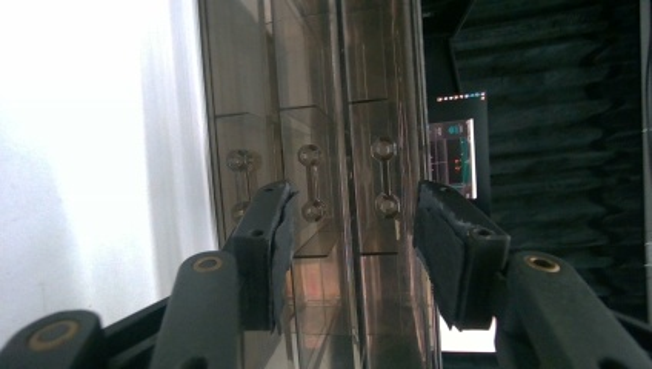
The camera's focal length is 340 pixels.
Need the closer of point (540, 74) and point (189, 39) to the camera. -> Point (189, 39)
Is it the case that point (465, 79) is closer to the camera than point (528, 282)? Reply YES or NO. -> NO
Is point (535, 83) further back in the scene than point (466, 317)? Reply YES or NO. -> YES
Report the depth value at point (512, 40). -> Approx. 7.0 feet
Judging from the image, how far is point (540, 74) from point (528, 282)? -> Approx. 8.3 feet
